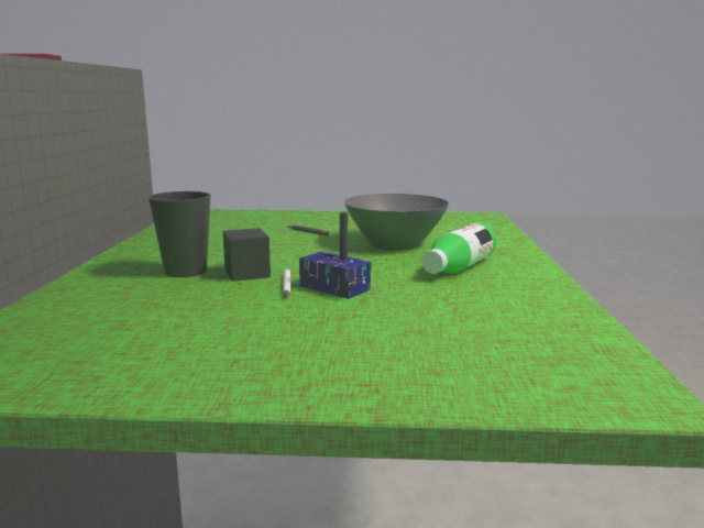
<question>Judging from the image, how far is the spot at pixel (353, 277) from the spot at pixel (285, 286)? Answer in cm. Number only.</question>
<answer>8.6</answer>
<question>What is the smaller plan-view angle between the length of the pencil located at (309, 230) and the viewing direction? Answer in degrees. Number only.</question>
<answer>53</answer>
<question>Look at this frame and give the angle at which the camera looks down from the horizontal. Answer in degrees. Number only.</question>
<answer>16</answer>
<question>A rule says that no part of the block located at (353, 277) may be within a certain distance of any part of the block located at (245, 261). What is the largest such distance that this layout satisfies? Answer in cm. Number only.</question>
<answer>5.6</answer>
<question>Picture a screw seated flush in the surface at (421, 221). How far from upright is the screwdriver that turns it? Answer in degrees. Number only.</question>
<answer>60</answer>
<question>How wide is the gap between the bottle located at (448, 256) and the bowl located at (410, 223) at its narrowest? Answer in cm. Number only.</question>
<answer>4.5</answer>
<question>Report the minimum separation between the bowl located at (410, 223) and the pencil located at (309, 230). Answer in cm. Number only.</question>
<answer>6.6</answer>
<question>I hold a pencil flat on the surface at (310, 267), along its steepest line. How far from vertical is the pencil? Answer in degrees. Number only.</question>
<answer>0</answer>
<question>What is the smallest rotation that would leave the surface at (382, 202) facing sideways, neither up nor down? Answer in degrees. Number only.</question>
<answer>28</answer>
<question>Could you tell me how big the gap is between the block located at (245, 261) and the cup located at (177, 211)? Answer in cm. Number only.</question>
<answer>1.8</answer>
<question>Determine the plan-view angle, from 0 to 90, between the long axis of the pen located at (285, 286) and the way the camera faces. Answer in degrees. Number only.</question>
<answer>6</answer>
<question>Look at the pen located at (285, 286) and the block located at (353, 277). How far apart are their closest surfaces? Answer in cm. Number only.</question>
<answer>1.2</answer>
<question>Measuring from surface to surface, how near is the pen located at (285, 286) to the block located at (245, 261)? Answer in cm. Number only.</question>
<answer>1.7</answer>
